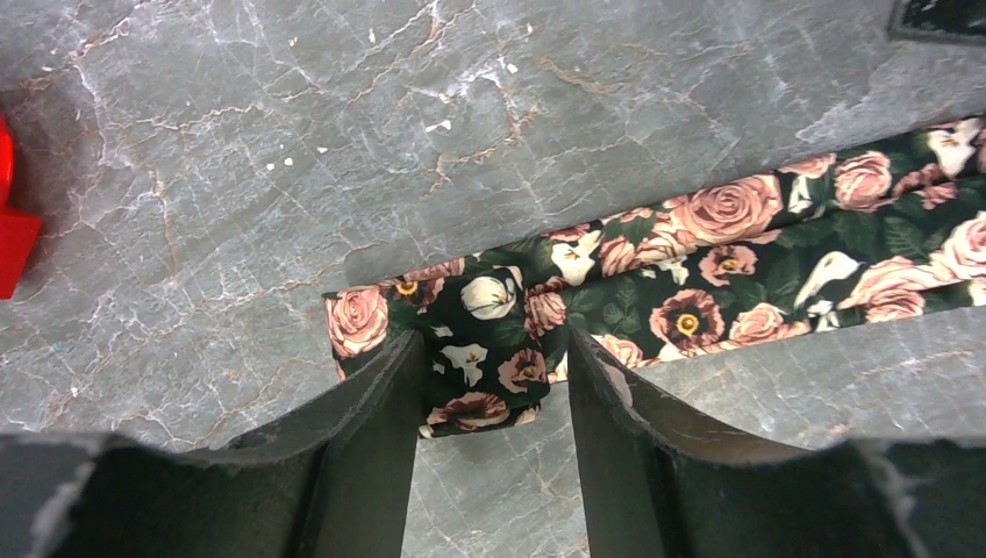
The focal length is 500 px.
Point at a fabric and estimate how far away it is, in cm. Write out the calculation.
Pixel: (833, 243)
Opposite edges: (651, 206), (690, 356)
Size in the image = √((690 - 651)² + (356 - 206)²) = 155 px
Physical size ≈ 5.3 cm
Depth = focal length × physical size / size in the image = 500 × 5.3 / 155 = 17.1 cm
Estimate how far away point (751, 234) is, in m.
0.172
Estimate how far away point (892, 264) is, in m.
0.164
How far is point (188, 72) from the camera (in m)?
0.189
